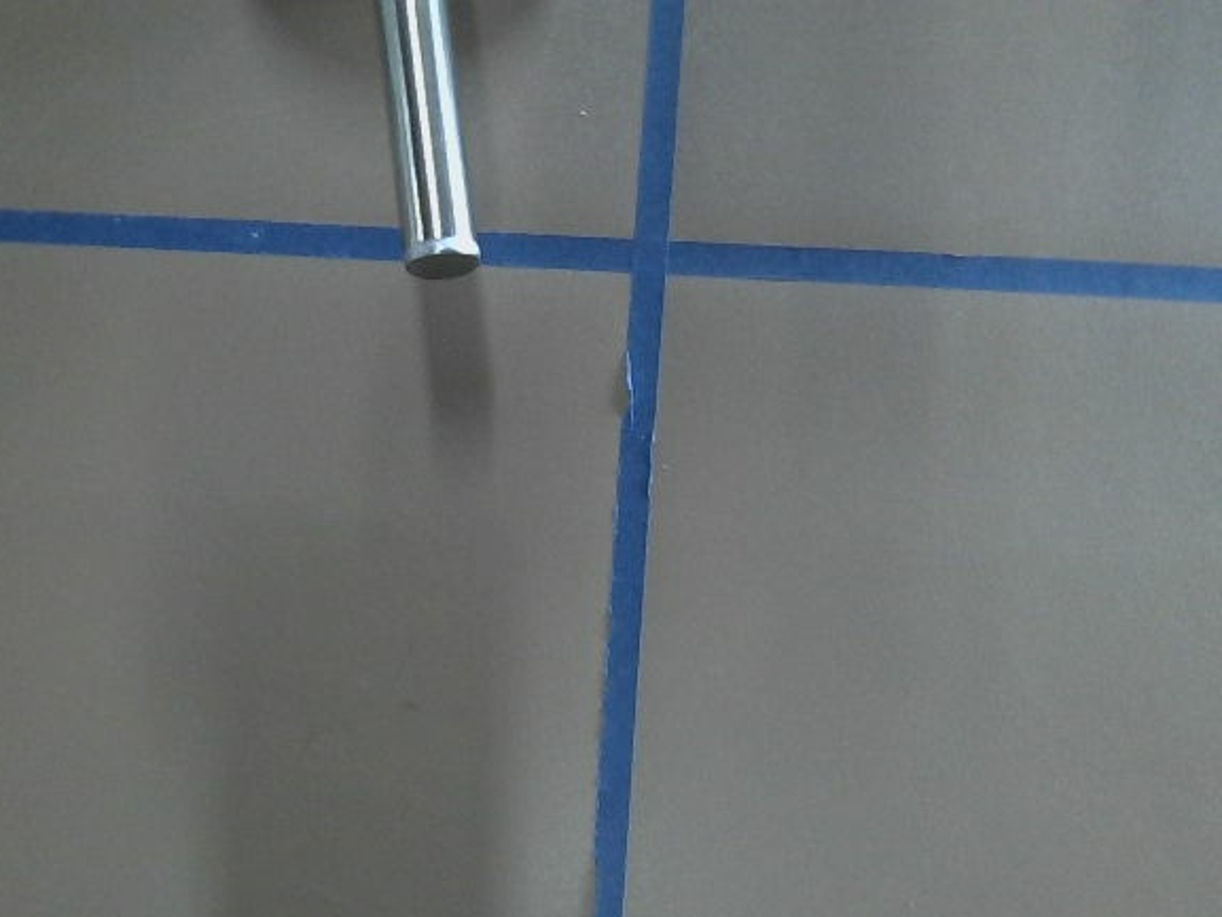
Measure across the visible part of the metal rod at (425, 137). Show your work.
Real span ≈ 1.6 cm
Edge pixels: (395, 140), (460, 134)
Span in pixels = √((460 − 395)² + (140 − 134)²) = 65 px
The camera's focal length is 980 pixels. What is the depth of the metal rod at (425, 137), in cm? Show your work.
Depth = focal length × real span ÷ span in pixels = 980 × 1.6 ÷ 65 = 24.1 cm
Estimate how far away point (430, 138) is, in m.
0.24
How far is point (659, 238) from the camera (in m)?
0.29
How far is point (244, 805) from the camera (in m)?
0.30
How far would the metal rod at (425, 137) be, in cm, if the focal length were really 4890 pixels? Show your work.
Depth = focal length × real span ÷ span in pixels = 4890 × 1.6 ÷ 65 = 120.4 cm
